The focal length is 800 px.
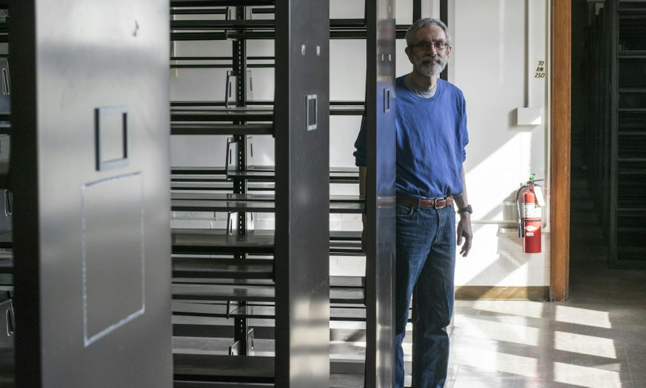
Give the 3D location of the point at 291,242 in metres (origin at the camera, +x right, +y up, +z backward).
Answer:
(-0.07, -0.11, -1.86)

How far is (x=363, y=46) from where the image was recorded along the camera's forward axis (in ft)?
19.4

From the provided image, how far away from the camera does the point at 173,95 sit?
6148 millimetres

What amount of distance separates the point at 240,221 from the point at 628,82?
7.09 m

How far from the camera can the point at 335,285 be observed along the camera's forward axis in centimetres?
356

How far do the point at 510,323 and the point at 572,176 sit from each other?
9.17 metres

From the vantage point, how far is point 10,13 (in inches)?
32.2

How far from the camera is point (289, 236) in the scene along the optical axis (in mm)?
1838

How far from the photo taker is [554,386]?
13.9 ft

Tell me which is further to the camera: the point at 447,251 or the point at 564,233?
the point at 564,233

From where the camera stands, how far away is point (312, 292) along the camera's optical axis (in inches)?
82.9

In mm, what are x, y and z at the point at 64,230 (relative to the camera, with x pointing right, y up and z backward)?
(-282, -39, -876)

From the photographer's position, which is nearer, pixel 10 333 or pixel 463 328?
pixel 10 333

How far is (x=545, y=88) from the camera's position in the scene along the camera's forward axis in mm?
5984

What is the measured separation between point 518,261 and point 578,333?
99 centimetres

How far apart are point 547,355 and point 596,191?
6.55 meters

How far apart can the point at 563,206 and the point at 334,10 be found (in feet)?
7.36

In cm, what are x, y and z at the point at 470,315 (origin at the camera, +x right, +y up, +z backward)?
(106, -88, -579)

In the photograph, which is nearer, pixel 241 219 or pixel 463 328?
pixel 241 219

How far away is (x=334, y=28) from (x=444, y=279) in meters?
1.24

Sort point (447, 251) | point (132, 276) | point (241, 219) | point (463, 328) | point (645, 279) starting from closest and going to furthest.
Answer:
point (132, 276)
point (447, 251)
point (241, 219)
point (463, 328)
point (645, 279)

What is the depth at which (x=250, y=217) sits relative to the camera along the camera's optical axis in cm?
575

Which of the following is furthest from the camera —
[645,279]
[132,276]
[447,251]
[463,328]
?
[645,279]
